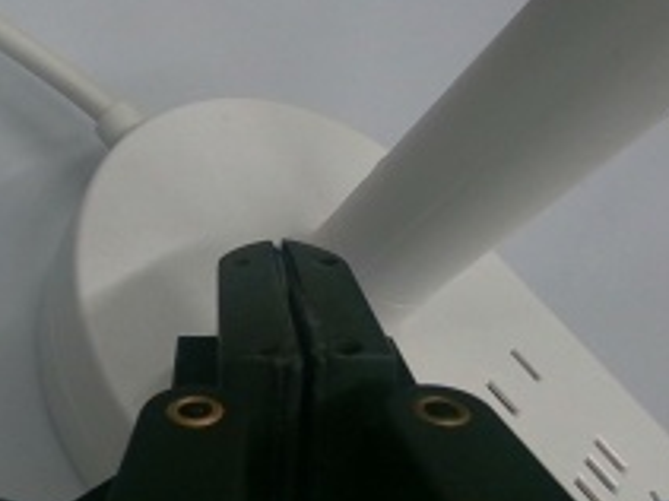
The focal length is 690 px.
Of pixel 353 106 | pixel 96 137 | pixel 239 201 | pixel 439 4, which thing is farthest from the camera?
pixel 439 4

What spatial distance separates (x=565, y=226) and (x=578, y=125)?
169mm

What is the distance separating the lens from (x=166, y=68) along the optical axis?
0.190 meters

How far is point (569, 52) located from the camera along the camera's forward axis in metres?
0.085

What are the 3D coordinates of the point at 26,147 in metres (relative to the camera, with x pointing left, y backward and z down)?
(0.070, -0.148, -0.024)

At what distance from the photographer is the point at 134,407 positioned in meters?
0.093

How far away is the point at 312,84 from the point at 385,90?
31 mm

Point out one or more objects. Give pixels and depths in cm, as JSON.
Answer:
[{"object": "stem", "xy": [588, 80], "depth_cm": 8.6}]

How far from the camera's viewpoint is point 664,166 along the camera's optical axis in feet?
1.052

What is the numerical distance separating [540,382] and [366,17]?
0.160 meters

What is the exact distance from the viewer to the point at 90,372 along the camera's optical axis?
0.339 ft

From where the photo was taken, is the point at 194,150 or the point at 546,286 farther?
the point at 546,286

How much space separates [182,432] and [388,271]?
0.144 ft

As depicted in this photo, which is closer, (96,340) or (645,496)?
(96,340)

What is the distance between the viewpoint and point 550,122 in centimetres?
9.1

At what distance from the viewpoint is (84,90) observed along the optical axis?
0.478ft

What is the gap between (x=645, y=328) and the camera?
0.244 metres

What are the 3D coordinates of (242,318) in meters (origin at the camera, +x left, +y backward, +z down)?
(0.011, -0.082, 0.008)
